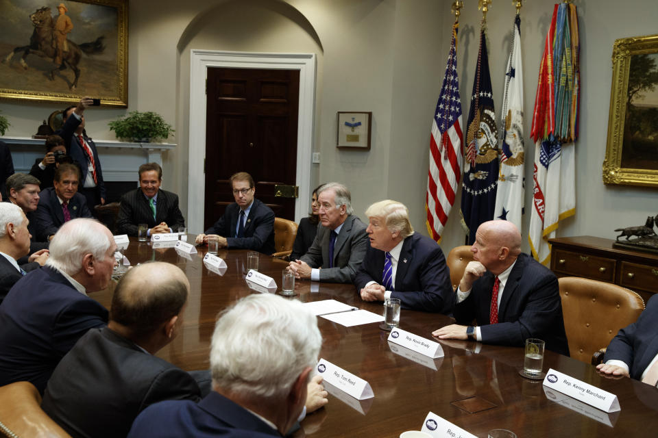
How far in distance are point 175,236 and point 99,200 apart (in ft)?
6.59

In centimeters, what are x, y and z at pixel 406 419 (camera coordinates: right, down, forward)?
(22, 57, 165)

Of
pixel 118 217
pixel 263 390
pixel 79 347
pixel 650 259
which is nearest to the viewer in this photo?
pixel 263 390

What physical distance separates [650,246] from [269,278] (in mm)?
2820

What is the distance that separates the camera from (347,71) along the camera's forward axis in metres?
6.57

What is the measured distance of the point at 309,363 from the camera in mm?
1157

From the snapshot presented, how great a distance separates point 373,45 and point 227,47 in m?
1.92

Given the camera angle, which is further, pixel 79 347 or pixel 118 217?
pixel 118 217

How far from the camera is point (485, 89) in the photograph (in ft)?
18.8

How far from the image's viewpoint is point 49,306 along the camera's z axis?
1865mm

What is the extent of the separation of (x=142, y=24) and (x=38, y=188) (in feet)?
10.3

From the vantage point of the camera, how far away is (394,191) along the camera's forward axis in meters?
6.38

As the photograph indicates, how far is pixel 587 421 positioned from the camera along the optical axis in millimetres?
1687

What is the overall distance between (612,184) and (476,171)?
129 centimetres

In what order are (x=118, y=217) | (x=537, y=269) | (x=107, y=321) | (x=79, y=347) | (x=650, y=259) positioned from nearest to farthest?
(x=79, y=347)
(x=107, y=321)
(x=537, y=269)
(x=650, y=259)
(x=118, y=217)

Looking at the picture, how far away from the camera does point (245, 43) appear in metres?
7.15

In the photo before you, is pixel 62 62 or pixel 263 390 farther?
pixel 62 62

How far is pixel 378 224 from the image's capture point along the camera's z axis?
10.4ft

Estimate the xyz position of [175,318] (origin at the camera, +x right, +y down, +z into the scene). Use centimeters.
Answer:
(-45, 29, 168)

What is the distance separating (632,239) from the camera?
14.5 feet

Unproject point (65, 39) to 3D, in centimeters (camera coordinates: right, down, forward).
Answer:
(-294, -201, 645)

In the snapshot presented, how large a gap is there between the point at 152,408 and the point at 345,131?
18.3 feet

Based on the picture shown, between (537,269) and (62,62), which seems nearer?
(537,269)
